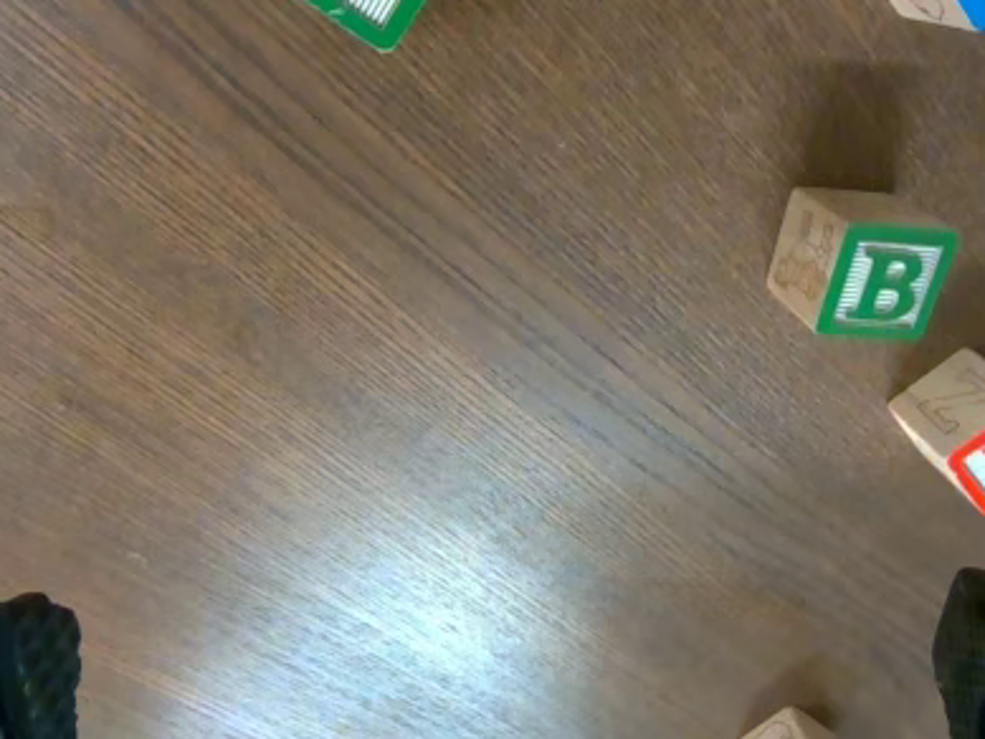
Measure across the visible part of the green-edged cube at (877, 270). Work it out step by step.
True size: about 4.1 cm
Endpoints: (778, 242), (941, 289)
Apparent size = sqrt((941 - 778)^2 + (289 - 242)^2) = 170 px
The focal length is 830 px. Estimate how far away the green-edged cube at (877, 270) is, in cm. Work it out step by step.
Distance from the camera = focal length * true size / apparent size = 830 * 4.1 / 170 = 20.0 cm
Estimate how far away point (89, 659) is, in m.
0.091
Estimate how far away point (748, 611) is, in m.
0.291
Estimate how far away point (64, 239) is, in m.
0.207
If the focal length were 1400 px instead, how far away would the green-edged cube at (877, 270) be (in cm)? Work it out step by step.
Distance from the camera = focal length * true size / apparent size = 1400 * 4.1 / 170 = 33.8 cm
